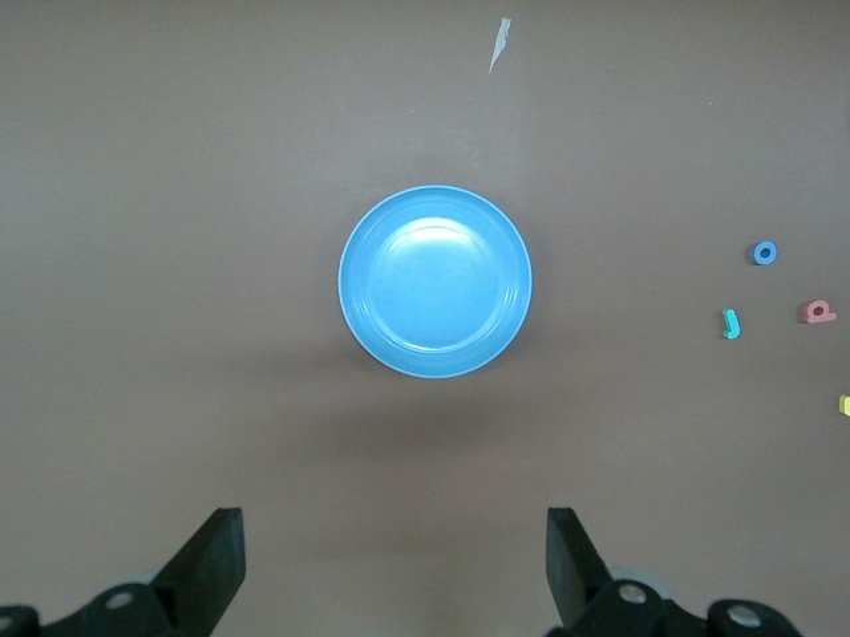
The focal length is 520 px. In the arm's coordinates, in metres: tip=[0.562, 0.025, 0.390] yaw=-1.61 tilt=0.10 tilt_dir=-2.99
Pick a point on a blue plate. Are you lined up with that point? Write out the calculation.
Blue plate: at (433, 282)
Going straight down, the gripper lands at: (412, 314)
Error right in the picture ~ 0.023 m
Error up in the picture ~ 0.033 m
Picture right, in the arm's axes = (cos(yaw), sin(yaw)) = (cos(-1.61), sin(-1.61)) = (-0.039, -0.999)
Picture up, in the arm's axes = (-sin(yaw), cos(yaw)) = (0.999, -0.039)
Move = error right * picture right + error up * picture up = 0.023 * (-0.039, -0.999) + 0.033 * (0.999, -0.039) = (0.032, -0.024) m
Goal = tip + move = (0.562, 0.025) + (0.032, -0.024) = (0.594, 0.001) m
Distance to move = sqrt(0.032**2 + (-0.024)**2) = 0.040 m
Lined up (within 0.02 m)? 0.040 >= 0.02, so no
